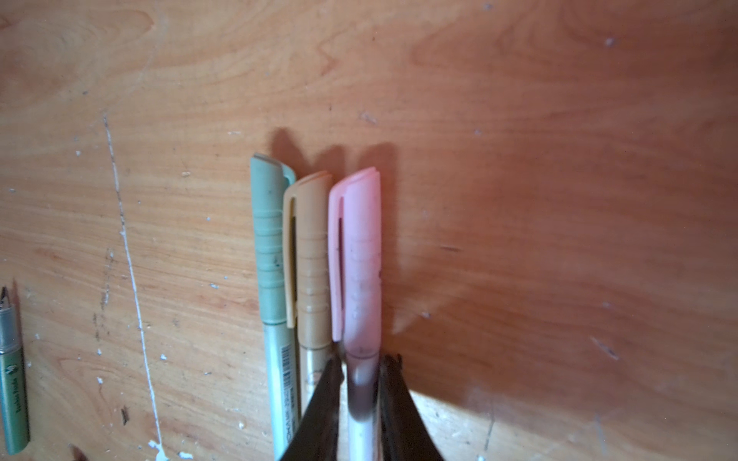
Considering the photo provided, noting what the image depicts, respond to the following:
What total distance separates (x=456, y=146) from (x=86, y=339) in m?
0.23

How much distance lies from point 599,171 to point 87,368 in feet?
0.89

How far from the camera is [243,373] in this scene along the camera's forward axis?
0.12 metres

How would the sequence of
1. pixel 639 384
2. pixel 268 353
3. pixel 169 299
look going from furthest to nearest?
pixel 169 299
pixel 268 353
pixel 639 384

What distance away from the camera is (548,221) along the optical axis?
0.07 m

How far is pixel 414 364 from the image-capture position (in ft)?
0.31

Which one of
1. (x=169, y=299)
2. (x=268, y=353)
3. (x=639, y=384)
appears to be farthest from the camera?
(x=169, y=299)

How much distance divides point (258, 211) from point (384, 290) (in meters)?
0.05

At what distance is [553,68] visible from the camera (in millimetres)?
71

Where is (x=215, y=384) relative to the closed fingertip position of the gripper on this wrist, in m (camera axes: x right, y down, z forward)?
(-0.070, 0.024, 0.032)

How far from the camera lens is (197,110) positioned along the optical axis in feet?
0.36

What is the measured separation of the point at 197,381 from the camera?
0.13m

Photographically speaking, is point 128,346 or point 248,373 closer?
point 248,373

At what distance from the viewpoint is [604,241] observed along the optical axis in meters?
0.07

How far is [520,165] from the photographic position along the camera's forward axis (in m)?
0.08

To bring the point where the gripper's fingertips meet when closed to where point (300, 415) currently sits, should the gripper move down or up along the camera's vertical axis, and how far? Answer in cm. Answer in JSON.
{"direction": "down", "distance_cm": 2.3}

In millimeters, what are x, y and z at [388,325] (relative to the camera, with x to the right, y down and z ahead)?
(10, 35, 95)

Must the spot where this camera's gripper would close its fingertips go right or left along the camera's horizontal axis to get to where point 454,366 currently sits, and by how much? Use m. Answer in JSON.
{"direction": "right", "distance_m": 0.033}

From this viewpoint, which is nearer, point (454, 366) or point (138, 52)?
point (454, 366)

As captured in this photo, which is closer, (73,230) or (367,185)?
(367,185)

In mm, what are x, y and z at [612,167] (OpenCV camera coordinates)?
(68, -14, 69)

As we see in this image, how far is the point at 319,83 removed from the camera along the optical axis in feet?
0.30

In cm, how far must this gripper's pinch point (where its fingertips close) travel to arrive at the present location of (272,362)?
3.4

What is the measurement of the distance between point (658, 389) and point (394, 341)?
2.92 inches

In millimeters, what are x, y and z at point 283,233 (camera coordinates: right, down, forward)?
(-28, 4, 92)

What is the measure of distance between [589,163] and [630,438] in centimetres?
7.6
